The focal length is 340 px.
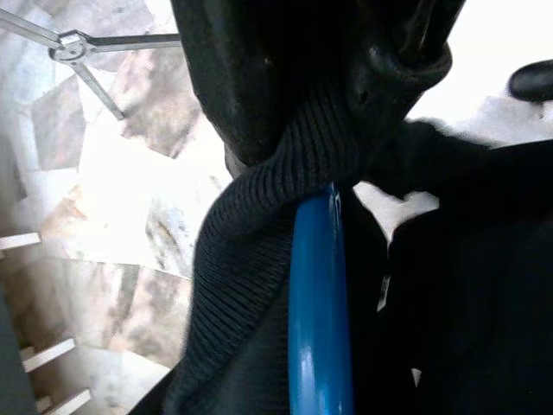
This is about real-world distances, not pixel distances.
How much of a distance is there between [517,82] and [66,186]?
124.9 cm

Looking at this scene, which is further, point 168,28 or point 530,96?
point 168,28

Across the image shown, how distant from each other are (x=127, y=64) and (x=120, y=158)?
27.0 centimetres

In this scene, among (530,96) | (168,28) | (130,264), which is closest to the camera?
(530,96)

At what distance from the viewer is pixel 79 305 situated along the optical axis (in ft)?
3.820

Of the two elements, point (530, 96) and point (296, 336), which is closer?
point (296, 336)

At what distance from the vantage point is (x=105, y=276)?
1.101 m

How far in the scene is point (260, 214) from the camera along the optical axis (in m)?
0.068

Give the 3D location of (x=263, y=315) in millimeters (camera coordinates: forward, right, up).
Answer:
(79, -3, -23)

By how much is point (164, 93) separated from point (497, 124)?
0.802 metres

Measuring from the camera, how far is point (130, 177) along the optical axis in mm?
1020

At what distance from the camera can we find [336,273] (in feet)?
0.228

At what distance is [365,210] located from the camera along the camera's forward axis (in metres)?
0.133

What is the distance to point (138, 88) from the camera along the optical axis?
3.194 feet

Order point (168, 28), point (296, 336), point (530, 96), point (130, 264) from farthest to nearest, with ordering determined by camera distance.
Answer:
point (130, 264) → point (168, 28) → point (530, 96) → point (296, 336)

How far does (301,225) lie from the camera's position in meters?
0.068

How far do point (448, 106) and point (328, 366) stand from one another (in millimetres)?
740

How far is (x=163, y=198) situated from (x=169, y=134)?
0.181m

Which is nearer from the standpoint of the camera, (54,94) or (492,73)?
(492,73)

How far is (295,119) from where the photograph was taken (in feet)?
0.208

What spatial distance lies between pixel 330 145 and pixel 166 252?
1.004 meters

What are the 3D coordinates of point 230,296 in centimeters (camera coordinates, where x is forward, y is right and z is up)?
(8.3, -1.2, -2.0)

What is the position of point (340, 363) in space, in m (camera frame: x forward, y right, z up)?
(0.063, 0.011, -0.027)
